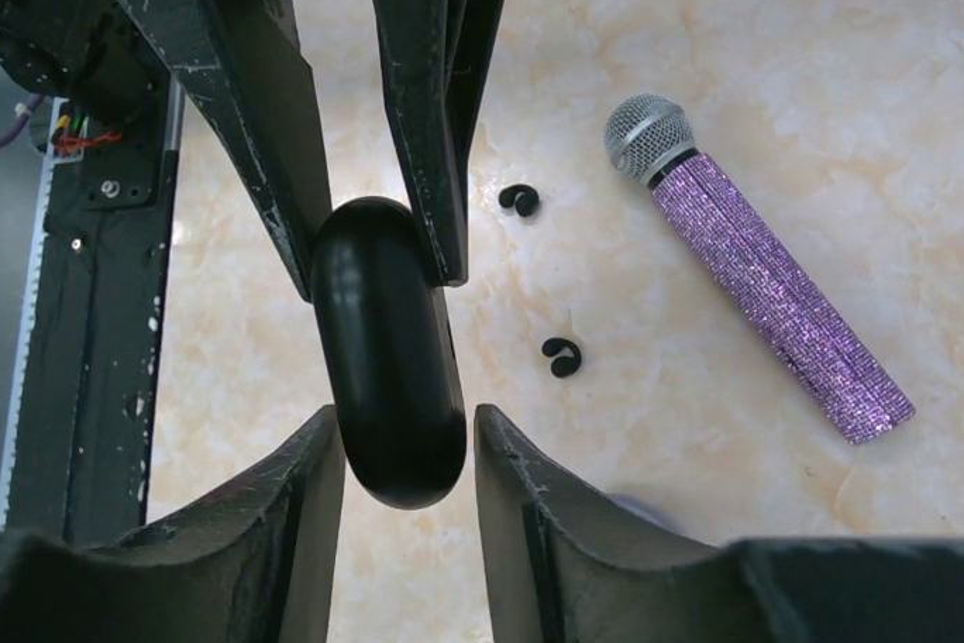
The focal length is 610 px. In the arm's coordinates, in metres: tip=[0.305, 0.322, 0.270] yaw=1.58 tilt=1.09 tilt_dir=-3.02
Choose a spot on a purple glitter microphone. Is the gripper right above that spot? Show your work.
Purple glitter microphone: pixel (796, 320)
Spot straight below the gripper: (409, 419)
Error right in the image ≈ 0.171 m
Error up in the image ≈ 0.067 m
Image right, in the arm's axes = (cos(yaw), sin(yaw)) = (cos(1.58), sin(1.58)) = (-0.009, 1.000)
Image up, in the arm's axes = (-sin(yaw), cos(yaw)) = (-1.000, -0.009)
Move = error right × image right + error up × image up = 0.171 × (-0.009, 1.000) + 0.067 × (-1.000, -0.009) = (-0.069, 0.170) m
Target = tip + move = (0.305, 0.322) + (-0.069, 0.170) = (0.236, 0.492) m
Distance to move = √((-0.069)² + 0.170²) = 0.183 m
Lined up (within 0.02 m)? 0.183 ≥ 0.02, so no
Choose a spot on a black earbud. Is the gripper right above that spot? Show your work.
Black earbud: pixel (560, 348)
Spot straight below the gripper: (409, 419)
Error right in the image ≈ 0.044 m
Error up in the image ≈ 0.062 m
Image right, in the arm's axes = (cos(yaw), sin(yaw)) = (cos(1.58), sin(1.58)) = (-0.009, 1.000)
Image up, in the arm's axes = (-sin(yaw), cos(yaw)) = (-1.000, -0.009)
Move = error right × image right + error up × image up = 0.044 × (-0.009, 1.000) + 0.062 × (-1.000, -0.009) = (-0.062, 0.043) m
Target = tip + move = (0.305, 0.322) + (-0.062, 0.043) = (0.243, 0.365) m
Distance to move = √((-0.062)² + 0.043²) = 0.075 m
Lined up (within 0.02 m)? 0.075 ≥ 0.02, so no
